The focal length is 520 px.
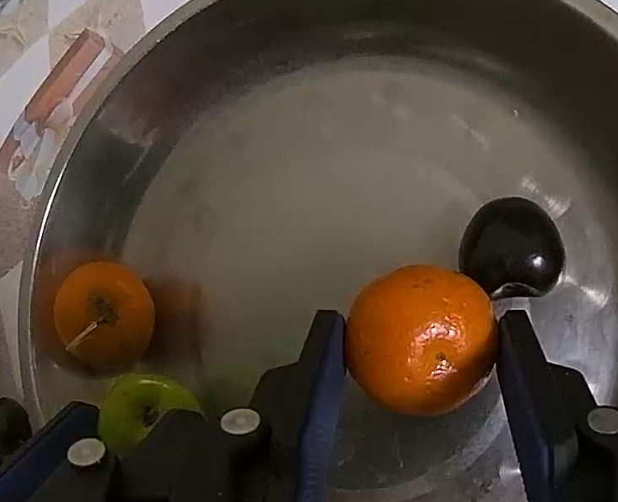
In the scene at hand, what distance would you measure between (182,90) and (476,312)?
130 millimetres

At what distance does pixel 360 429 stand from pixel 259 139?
0.333 feet

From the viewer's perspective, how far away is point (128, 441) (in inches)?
5.29

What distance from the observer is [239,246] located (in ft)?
0.573

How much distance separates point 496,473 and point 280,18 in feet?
0.525

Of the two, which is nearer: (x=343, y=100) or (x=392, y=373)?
(x=392, y=373)

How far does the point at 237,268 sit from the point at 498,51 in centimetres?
11.0

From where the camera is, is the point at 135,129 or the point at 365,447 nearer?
the point at 365,447

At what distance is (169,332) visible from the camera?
18.1cm

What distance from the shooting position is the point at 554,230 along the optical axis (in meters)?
0.119

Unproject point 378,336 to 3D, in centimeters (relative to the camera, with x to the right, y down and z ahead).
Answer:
(1.5, 1.9, 11.1)

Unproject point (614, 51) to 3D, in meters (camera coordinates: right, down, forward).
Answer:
(0.077, -0.051, 0.108)

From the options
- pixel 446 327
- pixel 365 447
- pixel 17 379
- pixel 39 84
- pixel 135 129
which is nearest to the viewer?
pixel 446 327

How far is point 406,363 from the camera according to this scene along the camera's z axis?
107mm

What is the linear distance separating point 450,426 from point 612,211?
3.06 inches

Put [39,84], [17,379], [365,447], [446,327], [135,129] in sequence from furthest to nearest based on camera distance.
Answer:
[39,84] > [17,379] > [135,129] > [365,447] > [446,327]

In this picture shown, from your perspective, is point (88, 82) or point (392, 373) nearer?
point (392, 373)

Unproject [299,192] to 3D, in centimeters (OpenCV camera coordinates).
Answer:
(-0.3, -1.9, 16.9)

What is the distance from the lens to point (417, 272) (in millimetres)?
115

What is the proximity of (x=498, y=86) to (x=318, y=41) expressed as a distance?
6.3 cm

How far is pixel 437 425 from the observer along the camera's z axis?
141mm

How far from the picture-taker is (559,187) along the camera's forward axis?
135 millimetres

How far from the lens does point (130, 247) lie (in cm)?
19.1
